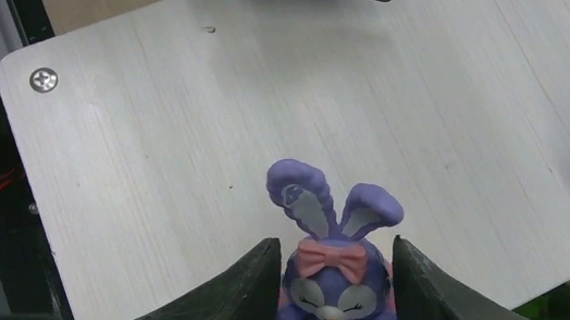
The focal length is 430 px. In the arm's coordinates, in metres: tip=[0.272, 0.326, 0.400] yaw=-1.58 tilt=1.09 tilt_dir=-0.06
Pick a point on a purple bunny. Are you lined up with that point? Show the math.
Purple bunny: at (336, 284)
Spot straight below the gripper: (333, 234)
Gap right in the picture ~ -0.001 m
Gap up in the picture ~ -0.017 m
Picture right, in the arm's axes = (cos(yaw), sin(yaw)) = (cos(-1.58), sin(-1.58)) = (-0.009, -1.000)
Picture up, in the arm's axes = (-sin(yaw), cos(yaw)) = (1.000, -0.009)
Move = gap right * picture right + gap up * picture up = -0.001 * (-0.009, -1.000) + (-0.017) * (1.000, -0.009) = (-0.017, 0.001) m
New position = tip + move = (0.272, 0.326) + (-0.017, 0.001) = (0.255, 0.327) m
Distance to move = sqrt((-0.017)**2 + 0.001**2) = 0.017 m
Lined up (within 0.02 m)? 0.017 < 0.02, so yes
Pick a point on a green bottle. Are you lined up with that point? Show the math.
Green bottle: at (564, 307)
Spot straight below the gripper: (333, 234)
Gap right in the picture ~ 0.236 m
Gap up in the picture ~ -0.045 m
Picture right, in the arm's axes = (cos(yaw), sin(yaw)) = (cos(-1.58), sin(-1.58)) = (-0.009, -1.000)
Picture up, in the arm's axes = (-sin(yaw), cos(yaw)) = (1.000, -0.009)
Move = gap right * picture right + gap up * picture up = 0.236 * (-0.009, -1.000) + (-0.045) * (1.000, -0.009) = (-0.047, -0.236) m
New position = tip + move = (0.272, 0.326) + (-0.047, -0.236) = (0.225, 0.090) m
Distance to move = sqrt((-0.047)**2 + (-0.236)**2) = 0.241 m
Lined up (within 0.02 m)? 0.241 >= 0.02, so no
